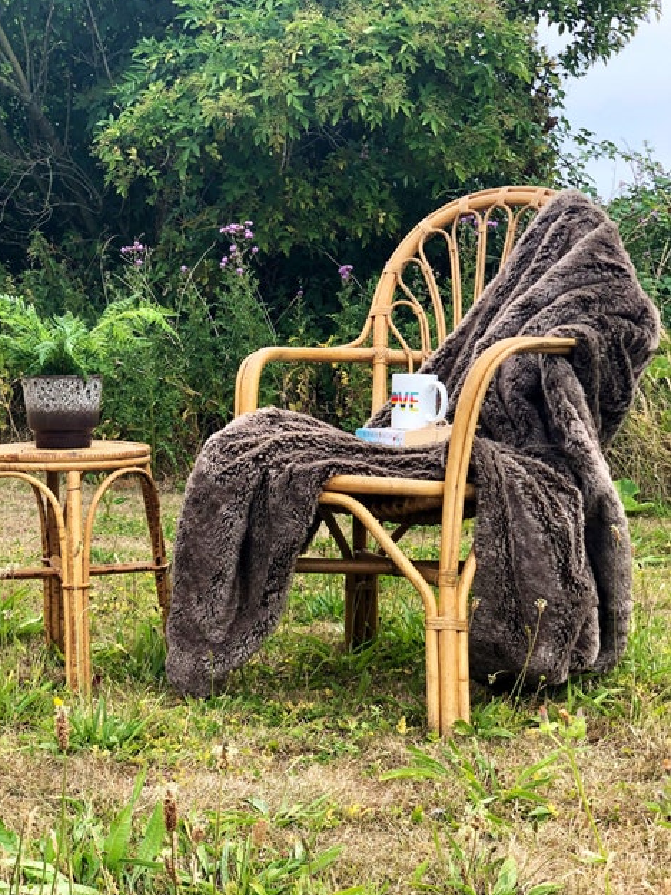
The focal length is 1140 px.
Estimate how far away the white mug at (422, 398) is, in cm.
250.0
